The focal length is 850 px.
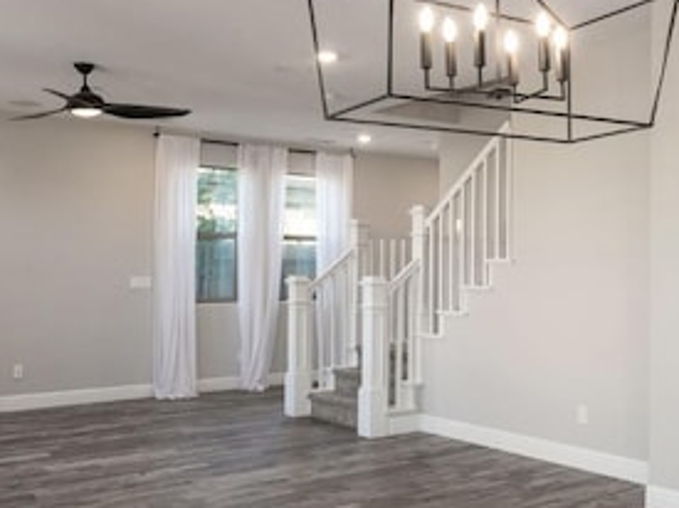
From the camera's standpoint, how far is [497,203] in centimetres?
635

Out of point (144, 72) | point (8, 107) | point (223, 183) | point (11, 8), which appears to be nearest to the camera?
point (11, 8)

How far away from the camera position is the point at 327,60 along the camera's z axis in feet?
20.6

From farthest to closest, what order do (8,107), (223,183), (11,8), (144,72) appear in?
(223,183), (8,107), (144,72), (11,8)

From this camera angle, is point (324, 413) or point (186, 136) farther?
point (186, 136)

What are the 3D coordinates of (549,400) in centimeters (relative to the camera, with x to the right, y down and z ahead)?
(151, 106, 602)

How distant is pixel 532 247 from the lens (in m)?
6.15

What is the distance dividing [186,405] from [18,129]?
3188mm

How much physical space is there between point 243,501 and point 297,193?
18.2 ft

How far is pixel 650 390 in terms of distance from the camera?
16.2 ft

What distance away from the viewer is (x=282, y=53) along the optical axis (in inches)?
239

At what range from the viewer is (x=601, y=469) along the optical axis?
5614 millimetres

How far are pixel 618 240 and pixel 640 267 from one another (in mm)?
248

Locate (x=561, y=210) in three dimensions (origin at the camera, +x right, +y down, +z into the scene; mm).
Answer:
(1576, -305, 5902)

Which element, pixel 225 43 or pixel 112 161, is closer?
pixel 225 43

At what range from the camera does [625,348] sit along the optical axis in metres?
5.47

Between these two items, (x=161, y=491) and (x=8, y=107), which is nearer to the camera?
(x=161, y=491)

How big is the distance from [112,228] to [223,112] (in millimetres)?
1838

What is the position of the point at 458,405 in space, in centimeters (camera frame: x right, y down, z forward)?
(97, 123, 682)

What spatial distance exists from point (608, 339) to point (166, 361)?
5.10 metres

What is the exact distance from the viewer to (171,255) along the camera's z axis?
30.1 ft

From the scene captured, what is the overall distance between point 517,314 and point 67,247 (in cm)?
481

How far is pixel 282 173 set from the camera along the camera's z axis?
9.91 metres
